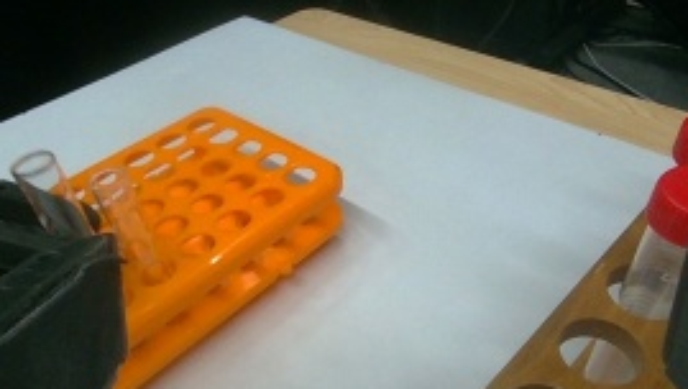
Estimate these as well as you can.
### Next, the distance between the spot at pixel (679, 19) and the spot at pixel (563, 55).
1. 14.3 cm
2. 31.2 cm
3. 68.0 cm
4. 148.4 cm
2

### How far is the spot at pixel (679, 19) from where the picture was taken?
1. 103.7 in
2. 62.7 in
2

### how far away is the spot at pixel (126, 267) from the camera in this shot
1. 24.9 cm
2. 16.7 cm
1

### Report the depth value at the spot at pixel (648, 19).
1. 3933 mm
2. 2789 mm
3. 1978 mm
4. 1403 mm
3

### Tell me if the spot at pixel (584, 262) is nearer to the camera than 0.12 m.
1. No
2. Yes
1

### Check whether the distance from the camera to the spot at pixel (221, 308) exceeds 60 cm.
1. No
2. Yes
1

